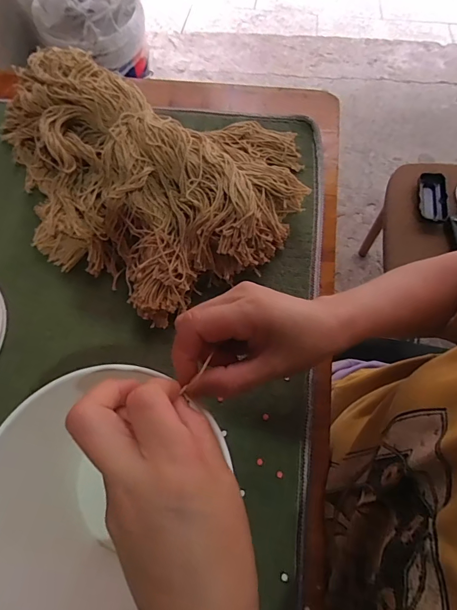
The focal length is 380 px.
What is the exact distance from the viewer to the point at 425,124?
127.9cm

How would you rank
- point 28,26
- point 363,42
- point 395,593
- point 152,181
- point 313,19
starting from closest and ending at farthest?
1. point 395,593
2. point 152,181
3. point 28,26
4. point 363,42
5. point 313,19

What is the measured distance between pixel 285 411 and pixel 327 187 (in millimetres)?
265

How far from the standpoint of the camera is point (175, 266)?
0.386 metres

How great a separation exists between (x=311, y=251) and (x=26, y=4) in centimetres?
122.1

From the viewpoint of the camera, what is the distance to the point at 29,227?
439 millimetres

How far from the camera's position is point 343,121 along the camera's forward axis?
1.306 meters

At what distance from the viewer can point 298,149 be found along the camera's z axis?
452 mm

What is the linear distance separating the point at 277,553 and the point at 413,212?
650 millimetres

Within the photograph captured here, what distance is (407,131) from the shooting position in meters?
1.270

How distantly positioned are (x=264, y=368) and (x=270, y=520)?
0.606 feet

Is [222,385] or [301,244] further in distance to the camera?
[301,244]

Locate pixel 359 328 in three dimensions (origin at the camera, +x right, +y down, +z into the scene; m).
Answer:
(0.101, 0.017, 0.292)

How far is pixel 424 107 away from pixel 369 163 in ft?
1.058

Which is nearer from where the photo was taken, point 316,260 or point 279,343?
point 279,343

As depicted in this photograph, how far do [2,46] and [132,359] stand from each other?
1.082m

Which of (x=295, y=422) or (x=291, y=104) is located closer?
(x=295, y=422)

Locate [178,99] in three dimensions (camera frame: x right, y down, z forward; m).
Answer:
(-0.068, -0.278, 0.504)

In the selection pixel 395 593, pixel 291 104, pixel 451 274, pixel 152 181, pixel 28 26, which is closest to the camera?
pixel 395 593

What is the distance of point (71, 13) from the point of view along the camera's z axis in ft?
3.120

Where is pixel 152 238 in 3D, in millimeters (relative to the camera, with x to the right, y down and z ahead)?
(-78, -69, 387)

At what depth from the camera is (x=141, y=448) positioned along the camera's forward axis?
0.189m

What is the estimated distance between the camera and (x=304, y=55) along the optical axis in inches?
54.66
